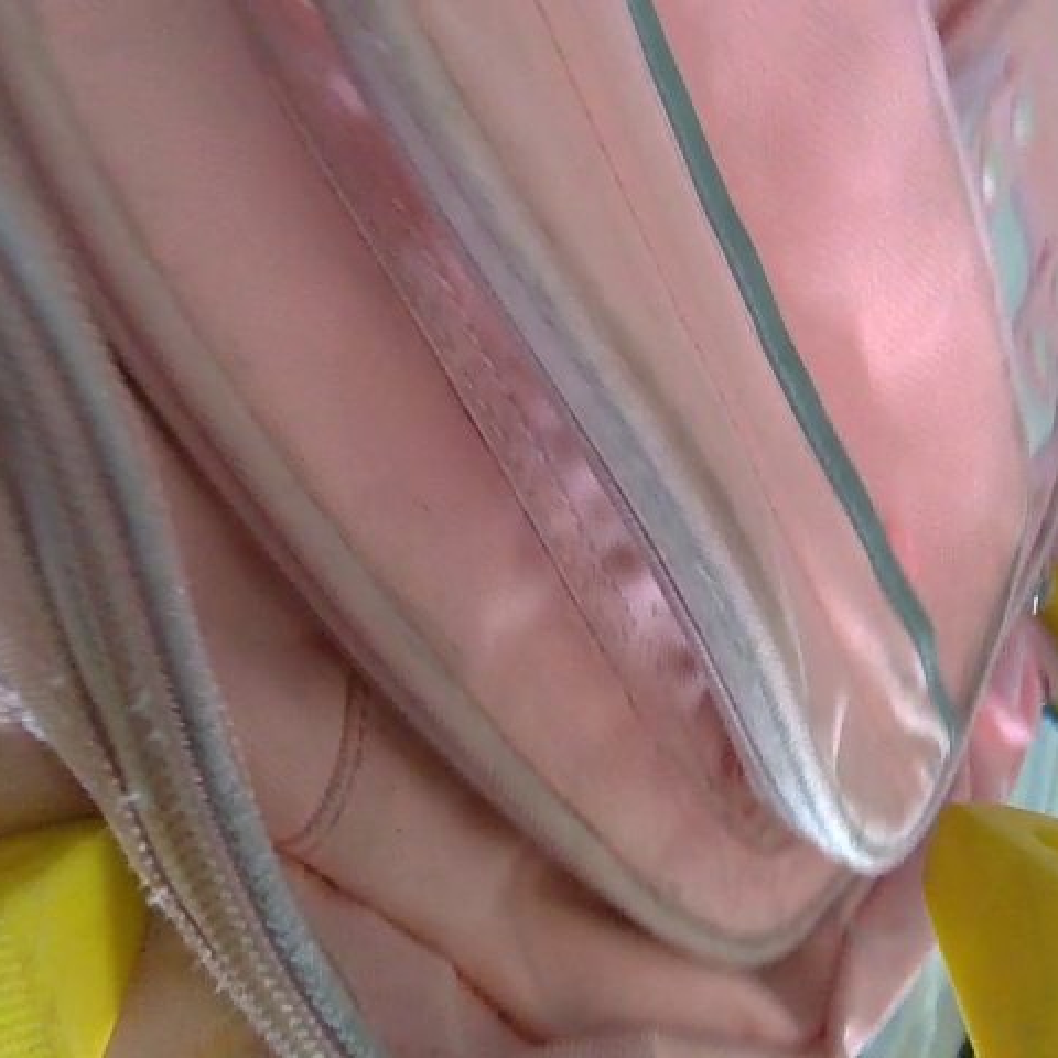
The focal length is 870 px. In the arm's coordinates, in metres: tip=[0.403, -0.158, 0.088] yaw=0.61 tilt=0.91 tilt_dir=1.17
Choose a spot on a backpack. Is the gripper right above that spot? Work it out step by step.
Backpack: pixel (483, 468)
Going straight down, the gripper lands at: (449, 815)
Offset right in the image ~ 0.003 m
Offset up in the image ~ 0.041 m
Image right, in the arm's axes = (cos(yaw), sin(yaw)) = (cos(0.61), sin(0.61)) = (0.820, 0.573)
Image up, in the arm's axes = (-sin(yaw), cos(yaw)) = (-0.573, 0.820)
Move = offset right * image right + offset up * image up = 0.003 * (0.820, 0.573) + 0.041 * (-0.573, 0.820) = (-0.021, 0.035) m
New position = tip + move = (0.403, -0.158) + (-0.021, 0.035) = (0.382, -0.123) m
Length of the move = sqrt((-0.021)**2 + 0.035**2) = 0.041 m
Lined up (within 0.02 m)? 0.041 >= 0.02, so no
